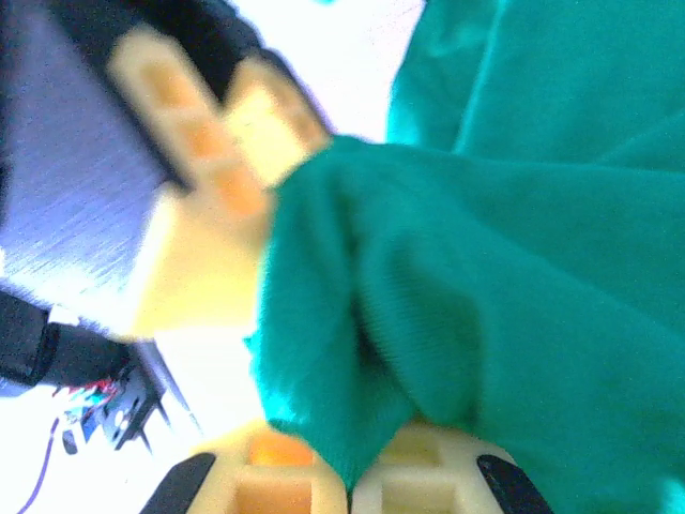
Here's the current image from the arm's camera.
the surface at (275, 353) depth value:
2.7 in
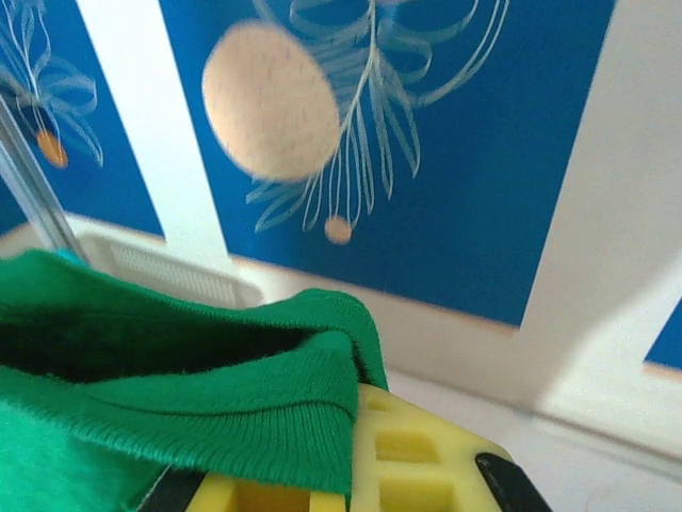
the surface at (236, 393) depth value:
2.9 in
